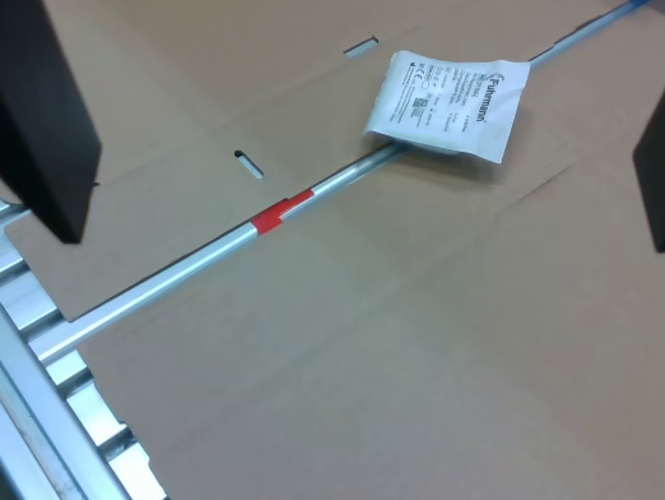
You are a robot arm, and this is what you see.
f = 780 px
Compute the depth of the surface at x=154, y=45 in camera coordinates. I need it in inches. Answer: 21.1 inches or so.
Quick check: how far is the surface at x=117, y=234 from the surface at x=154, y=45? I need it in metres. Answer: My estimate is 0.163 metres.
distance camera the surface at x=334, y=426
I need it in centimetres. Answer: Roughly 37.1 centimetres from the viewpoint.
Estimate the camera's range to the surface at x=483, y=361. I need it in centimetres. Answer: It's 39.2 centimetres away.
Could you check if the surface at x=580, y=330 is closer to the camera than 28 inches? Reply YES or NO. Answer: YES
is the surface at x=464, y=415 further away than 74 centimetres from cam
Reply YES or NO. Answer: NO
